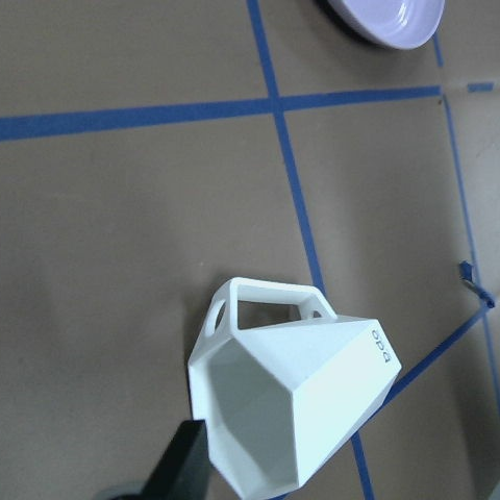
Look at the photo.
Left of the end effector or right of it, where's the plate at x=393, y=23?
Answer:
Right.
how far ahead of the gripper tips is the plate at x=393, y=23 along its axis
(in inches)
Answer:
Approximately 11.0 in.
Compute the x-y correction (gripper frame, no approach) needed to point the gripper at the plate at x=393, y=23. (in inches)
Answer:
Right: 2.0 in; up: 8.9 in.
